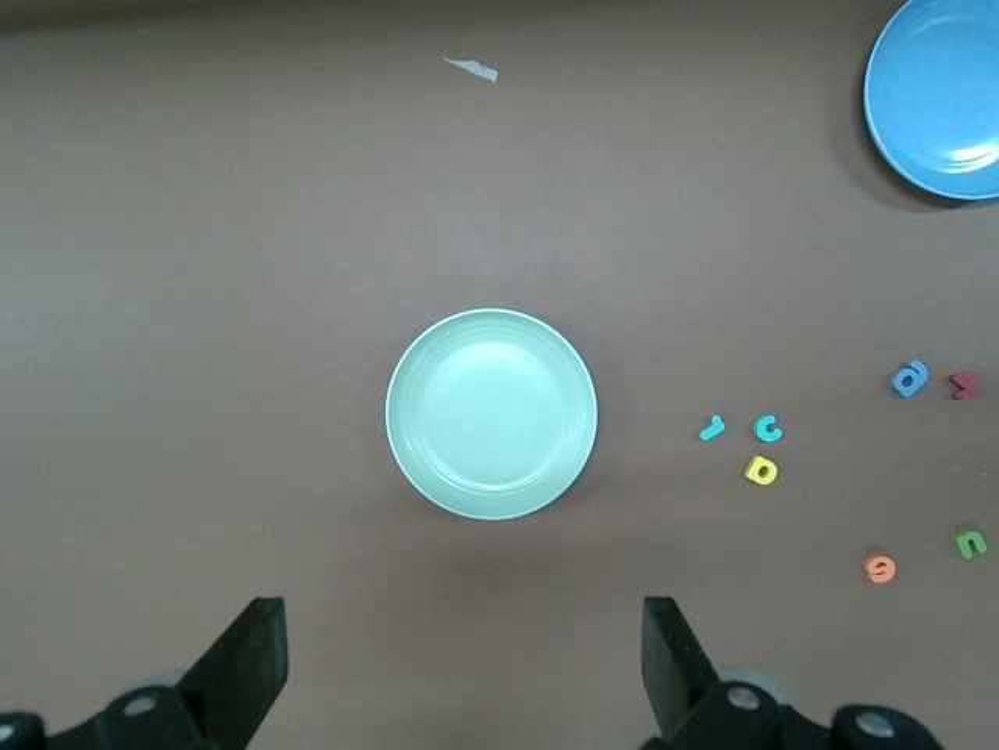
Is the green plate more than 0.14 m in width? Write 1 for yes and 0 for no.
1
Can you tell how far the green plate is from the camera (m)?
The green plate is at a depth of 0.582 m.
